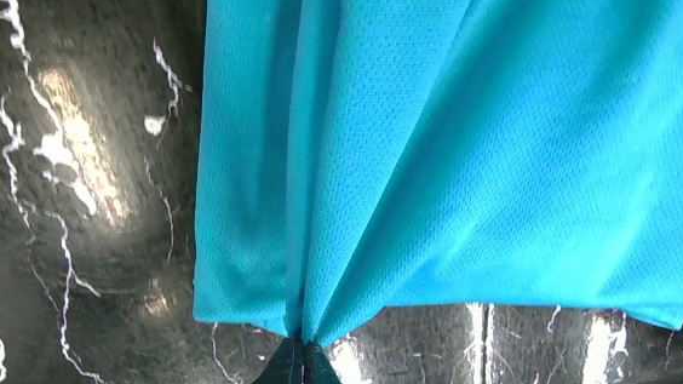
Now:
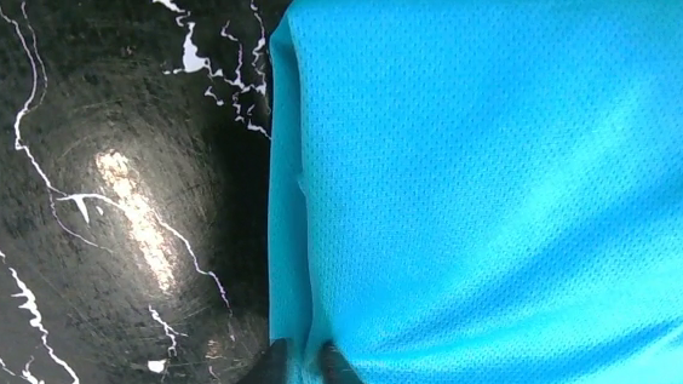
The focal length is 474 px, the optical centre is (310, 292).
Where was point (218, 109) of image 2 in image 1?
out of view
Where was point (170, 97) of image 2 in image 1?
out of view
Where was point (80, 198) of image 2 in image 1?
out of view
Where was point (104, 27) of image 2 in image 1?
out of view
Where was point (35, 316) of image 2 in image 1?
[17, 33]
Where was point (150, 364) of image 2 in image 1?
[147, 121]
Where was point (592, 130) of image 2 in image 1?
out of view
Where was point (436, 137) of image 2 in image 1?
out of view
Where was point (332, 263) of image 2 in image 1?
out of view
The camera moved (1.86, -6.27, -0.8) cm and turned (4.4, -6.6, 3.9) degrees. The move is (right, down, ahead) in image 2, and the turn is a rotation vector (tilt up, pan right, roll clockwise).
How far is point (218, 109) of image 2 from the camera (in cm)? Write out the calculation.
Match in image 1: out of view, so can't triangulate
Depth ≈ 13.0 cm
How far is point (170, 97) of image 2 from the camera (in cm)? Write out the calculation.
Match in image 1: out of view, so can't triangulate
Depth ≈ 12.7 cm
